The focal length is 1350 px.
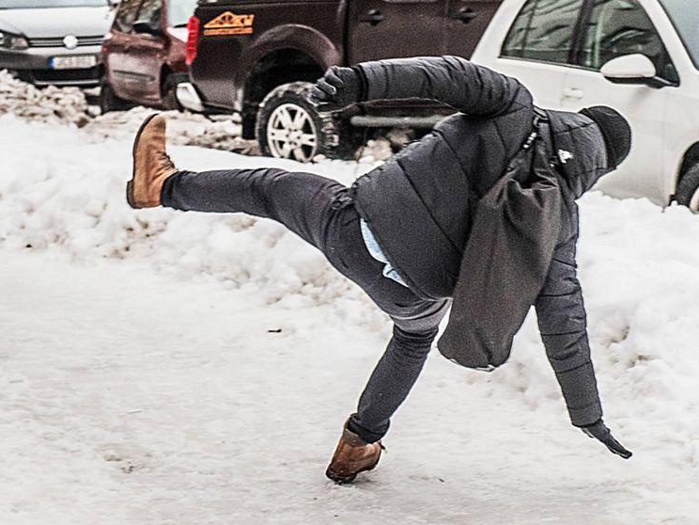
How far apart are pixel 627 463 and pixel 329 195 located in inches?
54.0

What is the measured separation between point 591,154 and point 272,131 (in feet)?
21.0

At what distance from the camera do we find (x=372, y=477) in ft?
14.2

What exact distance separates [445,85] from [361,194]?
1.42 ft

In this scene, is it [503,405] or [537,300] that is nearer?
[537,300]

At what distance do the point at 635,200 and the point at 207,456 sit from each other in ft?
9.83

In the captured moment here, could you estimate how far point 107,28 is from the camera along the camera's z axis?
51.3ft

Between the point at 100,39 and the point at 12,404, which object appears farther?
the point at 100,39

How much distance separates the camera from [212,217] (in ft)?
23.2

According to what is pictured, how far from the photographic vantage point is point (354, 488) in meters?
4.23

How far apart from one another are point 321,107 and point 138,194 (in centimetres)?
112

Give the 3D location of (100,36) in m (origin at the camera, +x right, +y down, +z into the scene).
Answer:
(-2.92, -2.65, 15.82)

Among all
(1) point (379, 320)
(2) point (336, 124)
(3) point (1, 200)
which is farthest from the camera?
(2) point (336, 124)

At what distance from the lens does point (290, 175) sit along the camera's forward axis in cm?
401

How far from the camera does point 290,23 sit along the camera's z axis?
1016cm

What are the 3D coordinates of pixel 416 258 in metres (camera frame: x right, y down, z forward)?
(0.18, -0.01, 3.64)

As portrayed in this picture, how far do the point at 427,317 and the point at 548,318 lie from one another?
0.42 meters

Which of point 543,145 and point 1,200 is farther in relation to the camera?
point 1,200

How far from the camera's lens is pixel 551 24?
8.12 meters

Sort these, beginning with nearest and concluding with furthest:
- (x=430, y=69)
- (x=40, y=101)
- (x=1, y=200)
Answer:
1. (x=430, y=69)
2. (x=1, y=200)
3. (x=40, y=101)

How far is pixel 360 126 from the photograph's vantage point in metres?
9.83

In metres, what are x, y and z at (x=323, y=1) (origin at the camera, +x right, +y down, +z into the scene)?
(-0.19, -1.94, 10.02)

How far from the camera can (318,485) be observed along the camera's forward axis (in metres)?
4.26
